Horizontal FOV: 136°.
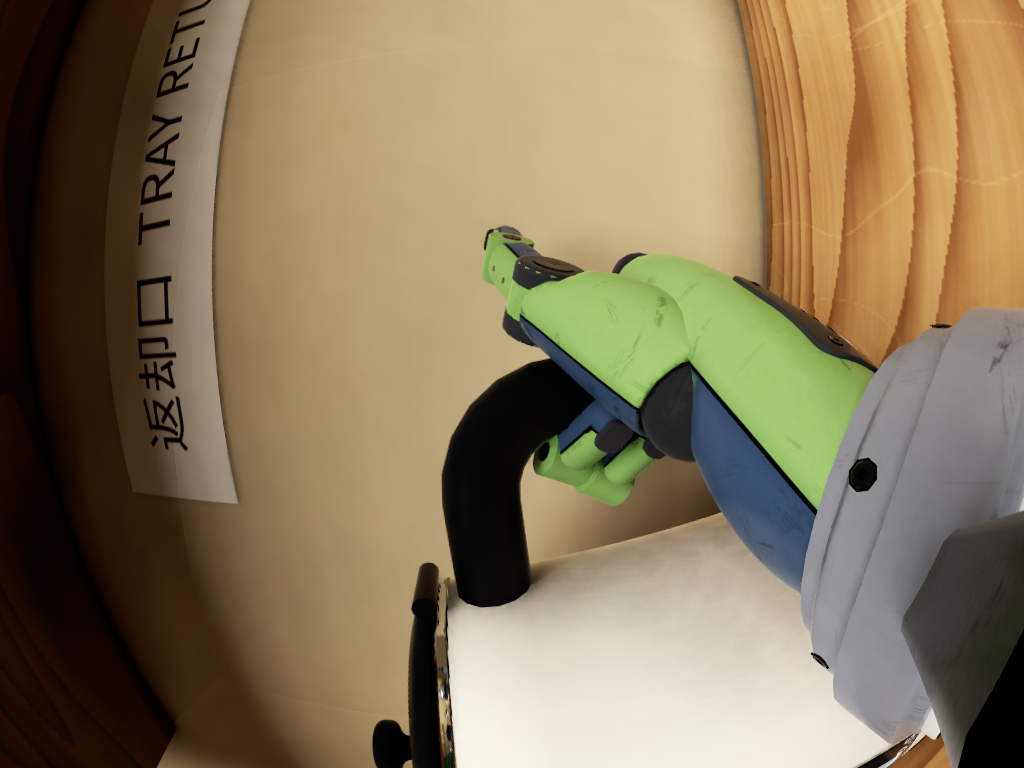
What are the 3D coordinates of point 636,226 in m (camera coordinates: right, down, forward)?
(0.071, -0.090, 0.229)

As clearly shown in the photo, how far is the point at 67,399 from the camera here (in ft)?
0.672

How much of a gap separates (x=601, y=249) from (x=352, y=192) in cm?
14.1

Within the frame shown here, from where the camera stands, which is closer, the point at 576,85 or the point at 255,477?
the point at 576,85

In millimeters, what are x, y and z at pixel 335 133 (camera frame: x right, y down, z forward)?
(-99, -140, 201)

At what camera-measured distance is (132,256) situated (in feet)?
0.639

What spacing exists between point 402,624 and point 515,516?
210mm

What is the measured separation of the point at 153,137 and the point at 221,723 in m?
0.528

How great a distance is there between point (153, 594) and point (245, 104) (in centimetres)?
37.5

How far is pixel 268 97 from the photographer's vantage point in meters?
0.189

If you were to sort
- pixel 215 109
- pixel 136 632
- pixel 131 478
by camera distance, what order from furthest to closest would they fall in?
1. pixel 136 632
2. pixel 131 478
3. pixel 215 109

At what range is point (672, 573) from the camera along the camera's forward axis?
11.8 centimetres

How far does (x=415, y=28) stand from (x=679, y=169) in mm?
181

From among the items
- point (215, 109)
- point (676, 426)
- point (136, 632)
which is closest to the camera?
point (676, 426)

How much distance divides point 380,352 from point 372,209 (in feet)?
0.258

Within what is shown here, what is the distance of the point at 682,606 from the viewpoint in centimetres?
10.5

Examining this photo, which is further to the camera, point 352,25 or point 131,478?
point 131,478

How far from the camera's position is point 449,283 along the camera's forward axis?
0.225 m

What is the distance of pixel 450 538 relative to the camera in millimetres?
122

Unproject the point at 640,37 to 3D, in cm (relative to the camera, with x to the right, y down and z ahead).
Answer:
(8.2, -22.0, 20.4)

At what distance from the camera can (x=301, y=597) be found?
0.254 m

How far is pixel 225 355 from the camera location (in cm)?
21.8

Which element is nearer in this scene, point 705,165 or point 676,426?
point 676,426
